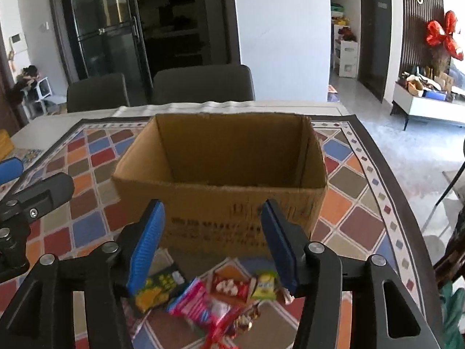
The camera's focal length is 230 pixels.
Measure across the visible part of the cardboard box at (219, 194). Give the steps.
Physical size ~ 19.4 cm
Edges: (218, 114), (220, 253)
Apparent size = sqrt((220 - 218)**2 + (253 - 114)**2) = 139 px
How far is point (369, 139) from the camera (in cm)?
46.7
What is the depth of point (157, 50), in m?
3.32
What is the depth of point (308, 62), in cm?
128.9
